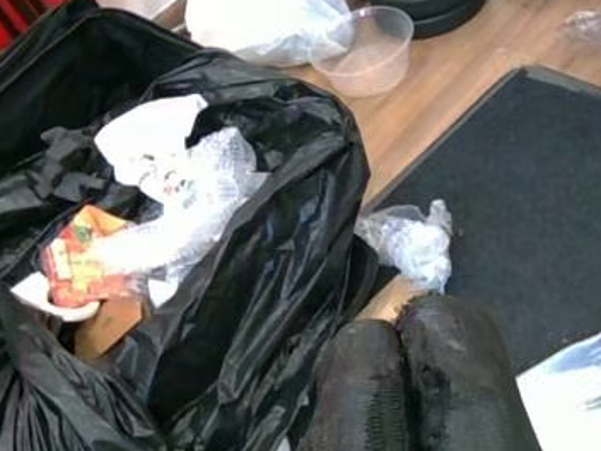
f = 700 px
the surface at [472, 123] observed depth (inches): 38.3
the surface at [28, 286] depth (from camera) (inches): 31.7
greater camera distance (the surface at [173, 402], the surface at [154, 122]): surface at [154, 122]
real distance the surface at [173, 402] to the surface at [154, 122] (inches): 12.1
